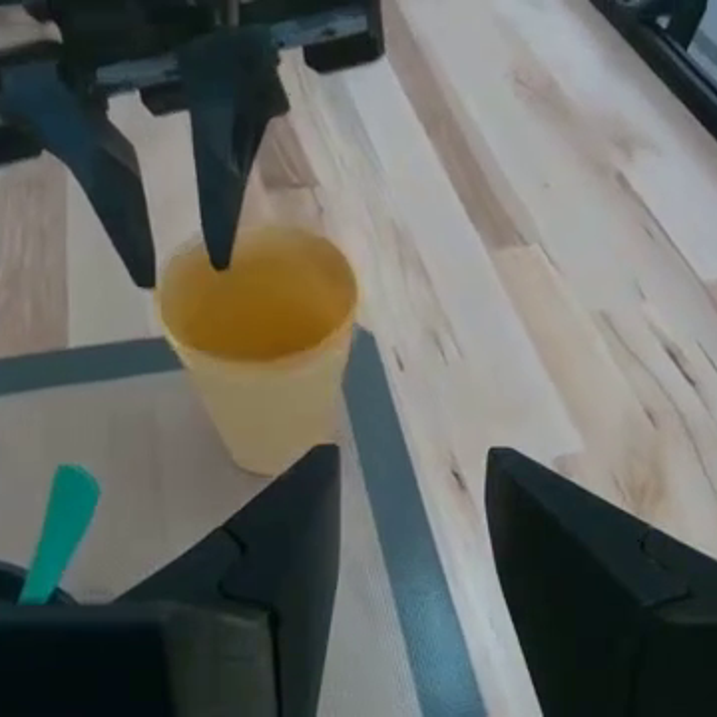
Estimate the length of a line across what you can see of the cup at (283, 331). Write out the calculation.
Physical span ≈ 7.5 cm
Endpoints: (192, 379), (358, 292)
Span in the image = sqrt((358 - 192)^2 + (379 - 292)^2) = 187 px
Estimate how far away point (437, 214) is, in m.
0.441
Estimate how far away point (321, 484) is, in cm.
8.8
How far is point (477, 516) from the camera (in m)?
0.317
